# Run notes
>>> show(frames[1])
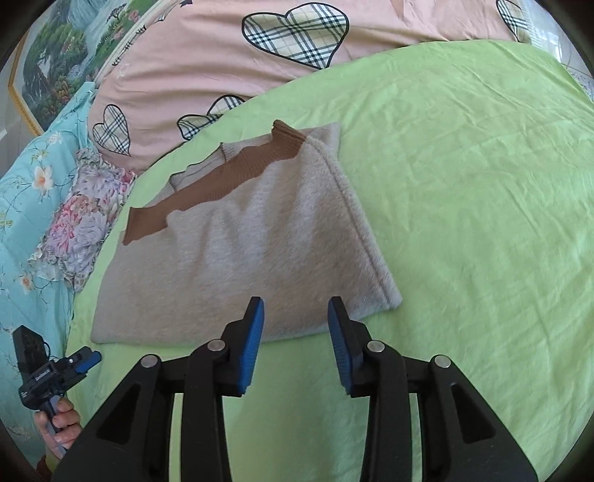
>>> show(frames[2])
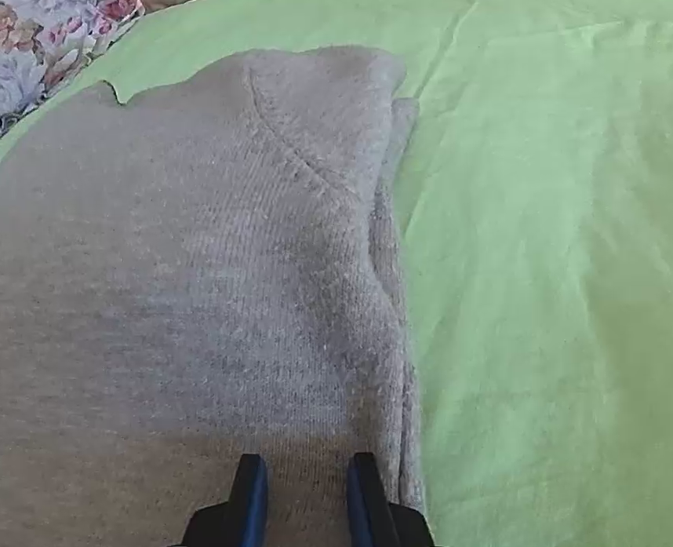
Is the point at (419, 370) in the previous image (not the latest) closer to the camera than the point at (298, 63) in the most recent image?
yes
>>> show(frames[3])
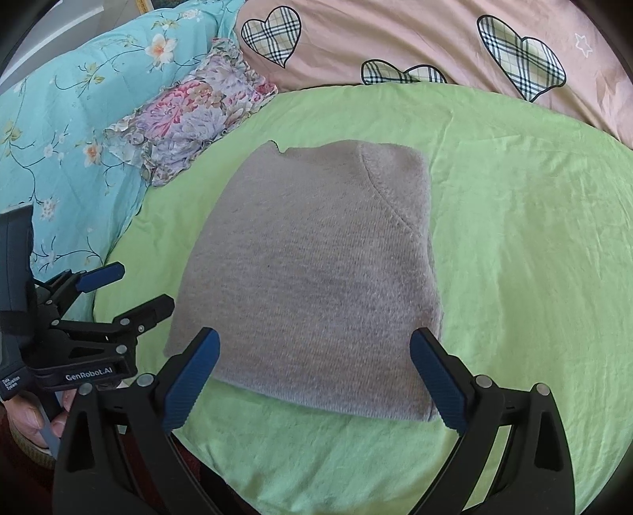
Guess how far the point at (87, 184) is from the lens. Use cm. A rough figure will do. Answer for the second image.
18 cm
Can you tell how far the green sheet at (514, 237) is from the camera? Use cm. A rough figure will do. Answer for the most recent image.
20 cm
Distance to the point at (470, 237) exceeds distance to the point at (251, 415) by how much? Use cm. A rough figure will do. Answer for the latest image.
5 cm
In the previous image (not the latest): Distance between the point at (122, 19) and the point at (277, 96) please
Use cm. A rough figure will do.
58 cm
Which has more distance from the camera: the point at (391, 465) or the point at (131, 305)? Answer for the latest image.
the point at (131, 305)
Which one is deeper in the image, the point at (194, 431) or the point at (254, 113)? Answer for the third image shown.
the point at (254, 113)
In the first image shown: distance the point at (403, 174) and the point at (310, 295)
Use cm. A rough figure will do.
13 cm
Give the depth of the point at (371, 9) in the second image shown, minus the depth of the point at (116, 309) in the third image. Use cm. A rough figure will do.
12 cm
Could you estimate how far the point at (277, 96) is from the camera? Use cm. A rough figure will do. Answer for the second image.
21 cm
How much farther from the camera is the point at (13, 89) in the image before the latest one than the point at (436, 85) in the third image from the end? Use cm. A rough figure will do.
28 cm
